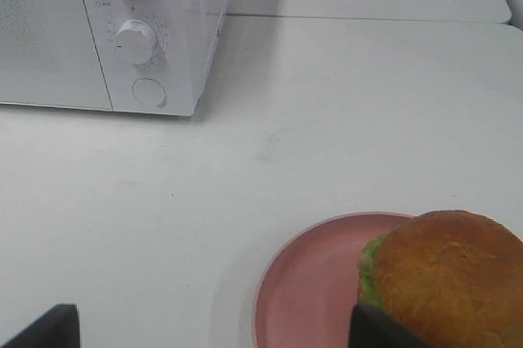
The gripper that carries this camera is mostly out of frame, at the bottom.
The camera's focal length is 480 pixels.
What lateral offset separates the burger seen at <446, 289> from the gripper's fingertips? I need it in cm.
Right 12.8 cm
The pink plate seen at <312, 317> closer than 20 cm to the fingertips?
No
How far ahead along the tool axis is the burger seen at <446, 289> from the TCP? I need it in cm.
12.7 cm
